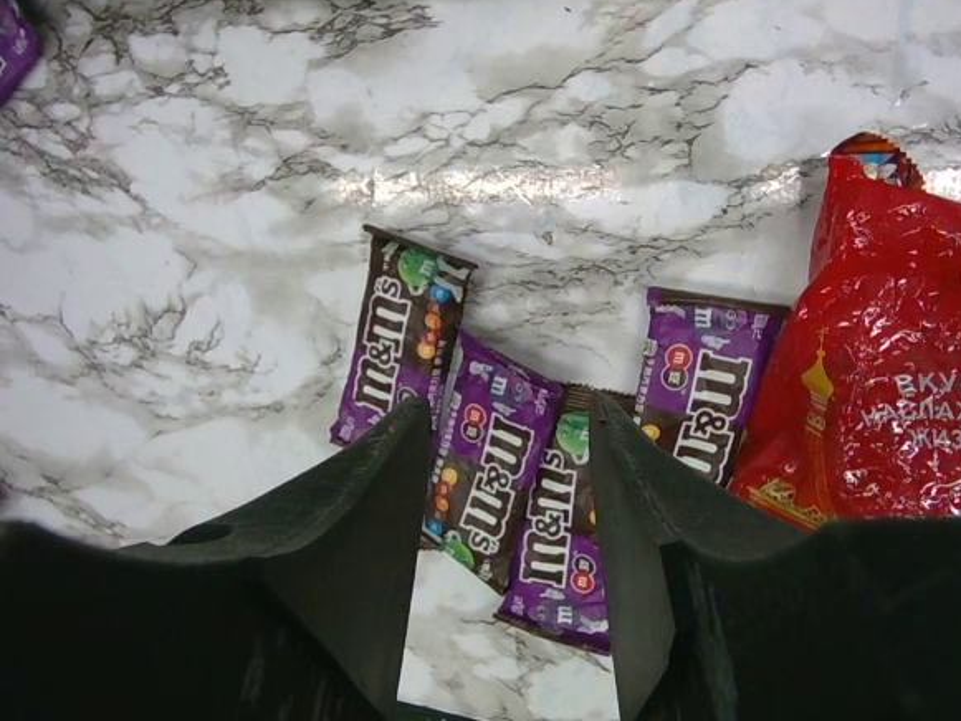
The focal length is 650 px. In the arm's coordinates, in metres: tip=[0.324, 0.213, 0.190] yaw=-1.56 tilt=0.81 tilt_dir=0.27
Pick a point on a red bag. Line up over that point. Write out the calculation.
Red bag: pixel (910, 397)
Where the gripper would land: (614, 333)
Offset right in the image: about 0.117 m
Offset up in the image: about -0.016 m
Image right, in the arm's axes = (cos(yaw), sin(yaw)) = (cos(-1.56), sin(-1.56)) = (0.011, -1.000)
Image up, in the arm's axes = (-sin(yaw), cos(yaw)) = (1.000, 0.011)
Move = offset right * image right + offset up * image up = 0.117 * (0.011, -1.000) + (-0.016) * (1.000, 0.011) = (-0.015, -0.117) m
New position = tip + move = (0.324, 0.213) + (-0.015, -0.117) = (0.309, 0.096) m
Length of the move = sqrt((-0.015)^2 + (-0.117)^2) = 0.118 m
Lined up to begin with (within 0.02 m)? 0.118 >= 0.02, so no
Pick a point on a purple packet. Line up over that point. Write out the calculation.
Purple packet: pixel (707, 349)
Where the gripper would land: (614, 333)
Offset right in the image: about 0.044 m
Offset up in the image: about -0.005 m
Image right, in the arm's axes = (cos(yaw), sin(yaw)) = (cos(-1.56), sin(-1.56)) = (0.011, -1.000)
Image up, in the arm's axes = (-sin(yaw), cos(yaw)) = (1.000, 0.011)
Move = offset right * image right + offset up * image up = 0.044 * (0.011, -1.000) + (-0.005) * (1.000, 0.011) = (-0.005, -0.044) m
New position = tip + move = (0.324, 0.213) + (-0.005, -0.044) = (0.319, 0.169) m
Length of the move = sqrt((-0.005)^2 + (-0.044)^2) = 0.044 m
Lined up to begin with (within 0.02 m)? 0.044 >= 0.02, so no
